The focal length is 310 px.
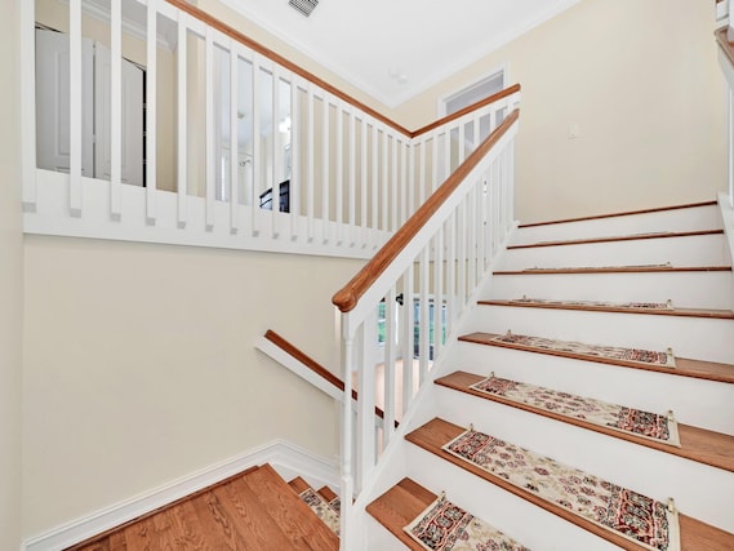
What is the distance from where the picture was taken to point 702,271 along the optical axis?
1.23 m

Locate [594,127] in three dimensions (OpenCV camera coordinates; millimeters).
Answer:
(1902, -1240, 2578)

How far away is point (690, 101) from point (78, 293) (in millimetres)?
3799

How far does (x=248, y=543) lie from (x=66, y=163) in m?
2.35

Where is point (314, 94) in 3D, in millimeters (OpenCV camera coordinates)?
(-340, -1170, 2018)

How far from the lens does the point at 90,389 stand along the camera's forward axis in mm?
1312

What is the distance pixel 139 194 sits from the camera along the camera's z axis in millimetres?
1416

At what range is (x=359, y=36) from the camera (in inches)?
123

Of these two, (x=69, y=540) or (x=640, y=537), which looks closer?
(x=640, y=537)

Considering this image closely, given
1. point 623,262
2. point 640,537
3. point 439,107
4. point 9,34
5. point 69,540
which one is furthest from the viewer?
point 439,107

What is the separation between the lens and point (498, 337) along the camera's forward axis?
1541mm

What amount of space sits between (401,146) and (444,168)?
1.71 feet

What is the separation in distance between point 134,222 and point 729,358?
92.0 inches

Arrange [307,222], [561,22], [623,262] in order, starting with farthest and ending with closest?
[561,22] → [307,222] → [623,262]

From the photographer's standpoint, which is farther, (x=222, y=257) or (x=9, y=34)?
(x=222, y=257)

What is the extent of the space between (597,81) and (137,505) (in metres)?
4.09

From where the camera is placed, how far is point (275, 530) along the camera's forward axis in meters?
1.31

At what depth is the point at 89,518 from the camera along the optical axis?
130cm

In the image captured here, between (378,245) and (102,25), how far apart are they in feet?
10.5

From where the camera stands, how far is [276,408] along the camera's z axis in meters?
1.84

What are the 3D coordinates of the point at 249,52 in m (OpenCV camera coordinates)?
(-0.65, -1.23, 1.73)

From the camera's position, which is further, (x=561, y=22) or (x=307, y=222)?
(x=561, y=22)

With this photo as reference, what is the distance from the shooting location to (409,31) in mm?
3056
